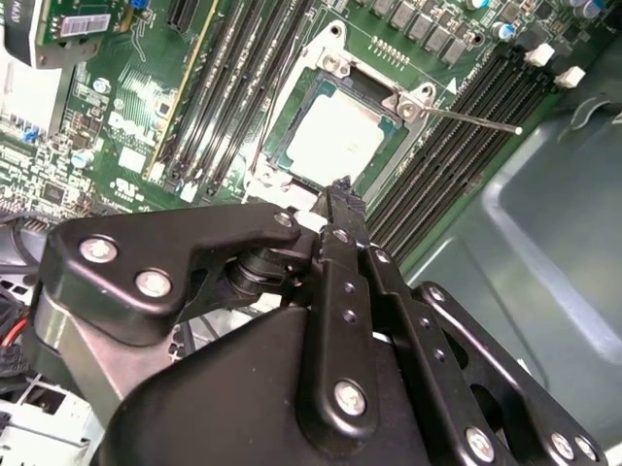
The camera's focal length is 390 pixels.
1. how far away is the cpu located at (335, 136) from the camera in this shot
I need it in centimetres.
20.4
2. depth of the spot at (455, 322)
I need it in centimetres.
11.3
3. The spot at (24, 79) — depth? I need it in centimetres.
19.1
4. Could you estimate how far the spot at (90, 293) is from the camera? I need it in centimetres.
6.5
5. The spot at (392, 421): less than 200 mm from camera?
yes
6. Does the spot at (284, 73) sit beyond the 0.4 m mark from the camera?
no
